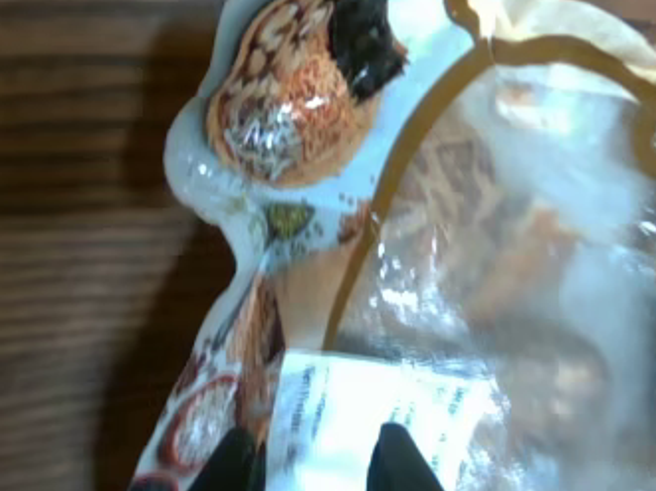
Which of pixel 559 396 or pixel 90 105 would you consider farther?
pixel 559 396

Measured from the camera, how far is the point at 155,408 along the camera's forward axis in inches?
5.56

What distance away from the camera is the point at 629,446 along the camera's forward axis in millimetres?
174

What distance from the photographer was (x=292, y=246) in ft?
0.380

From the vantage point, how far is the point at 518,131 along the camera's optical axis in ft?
0.462

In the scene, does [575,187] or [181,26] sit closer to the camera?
[181,26]

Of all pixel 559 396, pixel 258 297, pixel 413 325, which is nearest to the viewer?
pixel 258 297

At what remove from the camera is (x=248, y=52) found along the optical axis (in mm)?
107

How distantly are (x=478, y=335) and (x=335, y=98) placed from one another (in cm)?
6.8

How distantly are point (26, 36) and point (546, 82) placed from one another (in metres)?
0.104

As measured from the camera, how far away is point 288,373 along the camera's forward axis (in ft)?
0.393

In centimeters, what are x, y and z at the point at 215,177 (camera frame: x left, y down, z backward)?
(2.0, -1.2, -11.0)

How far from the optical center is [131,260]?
0.430 ft

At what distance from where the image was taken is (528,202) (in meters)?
0.147

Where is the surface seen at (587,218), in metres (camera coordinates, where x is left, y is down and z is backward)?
(-0.061, -0.006, -0.153)

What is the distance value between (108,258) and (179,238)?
15 mm

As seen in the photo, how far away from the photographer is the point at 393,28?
0.364 feet

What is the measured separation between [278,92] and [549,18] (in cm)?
6.3

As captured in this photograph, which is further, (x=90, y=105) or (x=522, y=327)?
(x=522, y=327)

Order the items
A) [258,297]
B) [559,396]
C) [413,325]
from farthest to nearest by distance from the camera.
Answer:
[559,396] > [413,325] > [258,297]

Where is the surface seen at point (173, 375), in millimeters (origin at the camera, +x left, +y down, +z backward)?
(34, 28, -140)

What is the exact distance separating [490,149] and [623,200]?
0.127 ft
